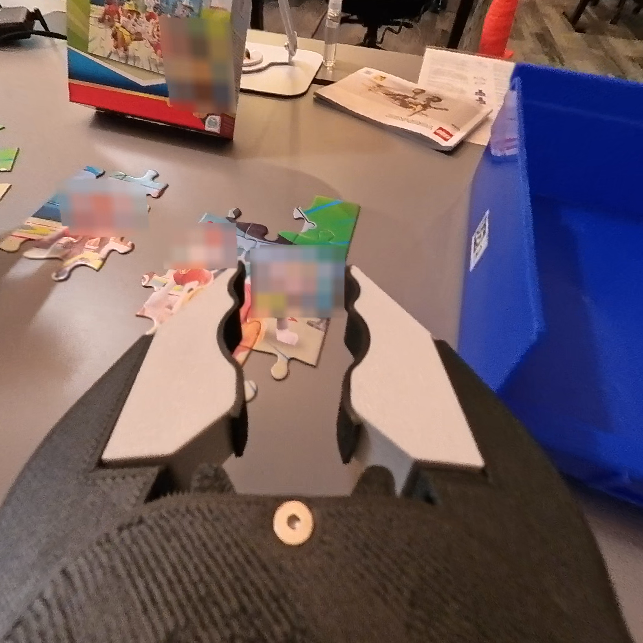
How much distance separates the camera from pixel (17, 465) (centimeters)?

16.8cm.

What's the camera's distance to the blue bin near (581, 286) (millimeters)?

284mm.

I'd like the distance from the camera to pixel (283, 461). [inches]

7.4in.

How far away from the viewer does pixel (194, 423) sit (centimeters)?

6.8cm.

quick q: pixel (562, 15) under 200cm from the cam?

Nope.

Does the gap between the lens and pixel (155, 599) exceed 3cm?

Yep.

